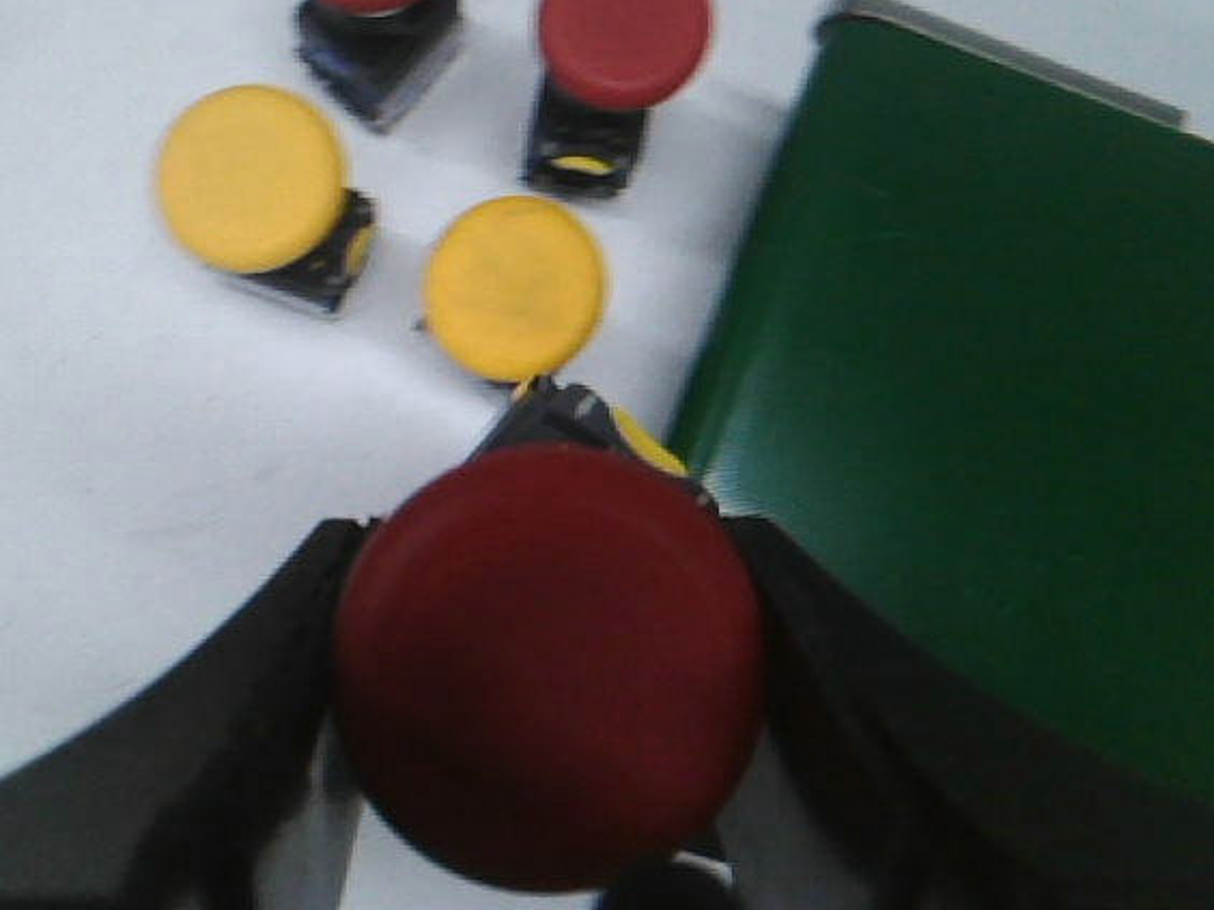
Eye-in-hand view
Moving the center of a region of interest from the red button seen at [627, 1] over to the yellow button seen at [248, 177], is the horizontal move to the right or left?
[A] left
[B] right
A

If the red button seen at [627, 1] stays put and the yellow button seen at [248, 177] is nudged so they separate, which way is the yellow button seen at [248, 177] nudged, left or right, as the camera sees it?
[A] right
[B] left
B

